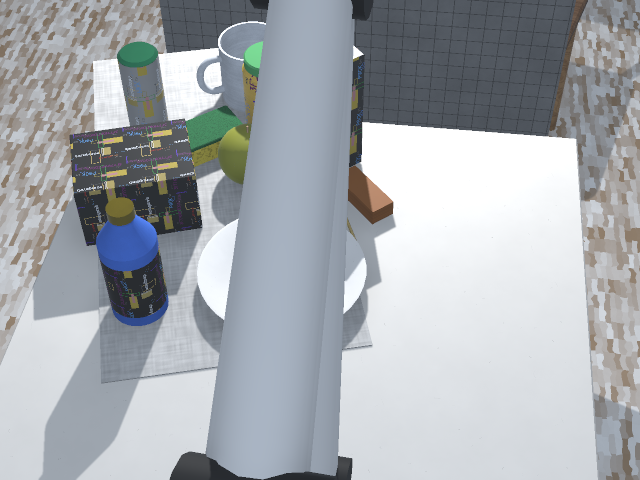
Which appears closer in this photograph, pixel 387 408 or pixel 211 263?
pixel 387 408

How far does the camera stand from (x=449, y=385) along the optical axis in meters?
1.115

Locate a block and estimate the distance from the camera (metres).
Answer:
[368, 197], 1.286 metres

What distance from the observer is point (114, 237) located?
108.5cm

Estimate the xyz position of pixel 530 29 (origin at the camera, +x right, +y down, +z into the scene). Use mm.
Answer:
(343, -343, 1650)

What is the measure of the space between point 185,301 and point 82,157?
0.725 ft

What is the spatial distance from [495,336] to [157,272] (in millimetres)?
391

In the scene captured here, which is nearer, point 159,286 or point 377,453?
point 377,453

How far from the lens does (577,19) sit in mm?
2421

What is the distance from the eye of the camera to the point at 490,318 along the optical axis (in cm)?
117.9

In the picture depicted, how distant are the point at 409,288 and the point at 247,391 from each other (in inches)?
30.88

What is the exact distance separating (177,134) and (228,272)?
19.0cm

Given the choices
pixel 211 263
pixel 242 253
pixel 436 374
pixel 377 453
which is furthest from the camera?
pixel 211 263

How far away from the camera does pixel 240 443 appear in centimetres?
42.9

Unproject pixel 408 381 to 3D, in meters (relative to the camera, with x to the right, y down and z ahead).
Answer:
(0.098, 0.156, 1.119)

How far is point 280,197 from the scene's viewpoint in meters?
0.483

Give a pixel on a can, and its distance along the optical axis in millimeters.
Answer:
(142,83), 1315 millimeters

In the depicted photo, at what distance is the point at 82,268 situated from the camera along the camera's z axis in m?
1.237

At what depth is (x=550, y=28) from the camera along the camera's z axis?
164.4cm
